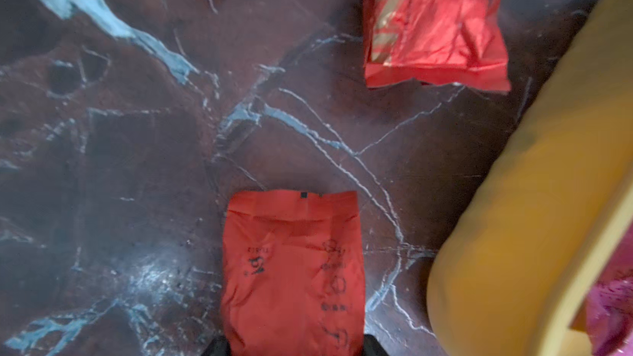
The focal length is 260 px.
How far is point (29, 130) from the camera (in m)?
0.100
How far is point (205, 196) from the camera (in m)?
0.115
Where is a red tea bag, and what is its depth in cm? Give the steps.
Pixel: (294, 260)
Edges: (220, 310), (364, 310)
Apparent size = 364 - 220 = 144 px
Physical size ≈ 5.1 cm
Depth = focal length × physical size / apparent size = 260 × 5.1 / 144 = 9.2 cm
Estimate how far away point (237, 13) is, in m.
0.110
